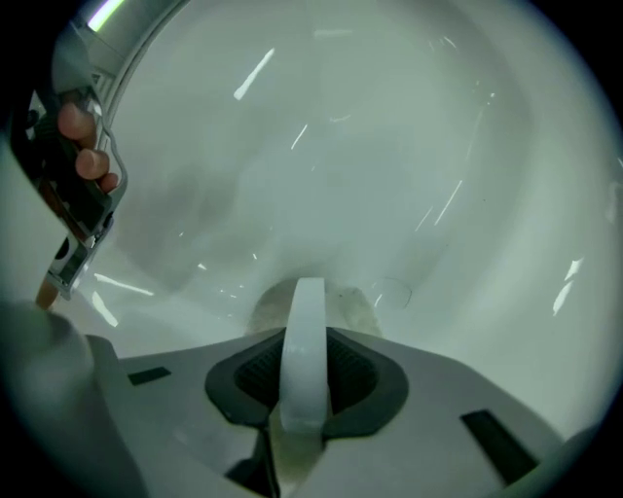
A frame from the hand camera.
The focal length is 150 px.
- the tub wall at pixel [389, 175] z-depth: 13.2 centimetres
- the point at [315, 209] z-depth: 14.2 centimetres
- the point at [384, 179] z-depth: 13.3 centimetres
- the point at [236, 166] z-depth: 12.9 centimetres
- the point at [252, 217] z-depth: 14.4 centimetres
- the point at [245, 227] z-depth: 14.8 centimetres
